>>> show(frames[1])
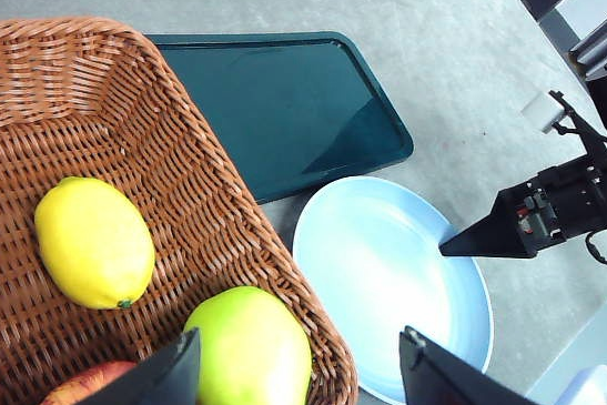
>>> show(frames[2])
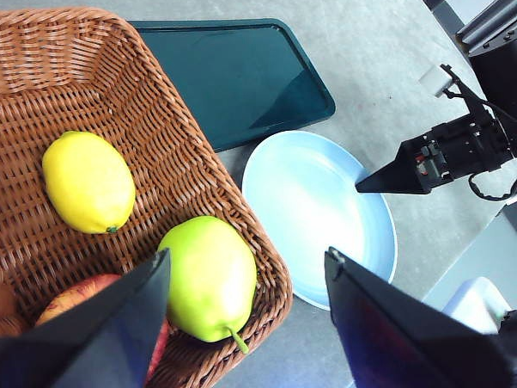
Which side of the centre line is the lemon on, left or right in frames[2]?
Left.
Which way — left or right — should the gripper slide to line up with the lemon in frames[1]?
Left.
